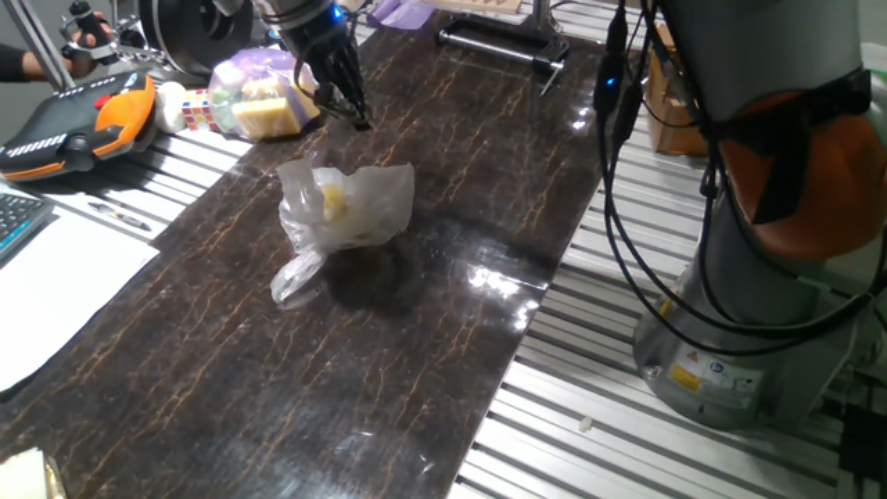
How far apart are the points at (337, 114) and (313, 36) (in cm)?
10.9
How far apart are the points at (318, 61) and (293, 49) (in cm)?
3.0
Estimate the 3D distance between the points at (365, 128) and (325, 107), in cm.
8.2
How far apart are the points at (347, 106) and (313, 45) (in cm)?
8.6
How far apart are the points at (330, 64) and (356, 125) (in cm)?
9.9
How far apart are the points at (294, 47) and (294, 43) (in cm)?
0.6
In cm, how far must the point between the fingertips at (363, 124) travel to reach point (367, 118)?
0.9
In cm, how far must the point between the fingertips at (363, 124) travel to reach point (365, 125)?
1.6
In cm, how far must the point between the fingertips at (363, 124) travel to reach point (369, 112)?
1.7
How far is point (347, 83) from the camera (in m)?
0.769
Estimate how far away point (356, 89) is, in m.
0.807
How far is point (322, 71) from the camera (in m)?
0.734
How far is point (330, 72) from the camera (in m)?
0.743
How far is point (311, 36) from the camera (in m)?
0.704
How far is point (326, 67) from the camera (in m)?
0.736
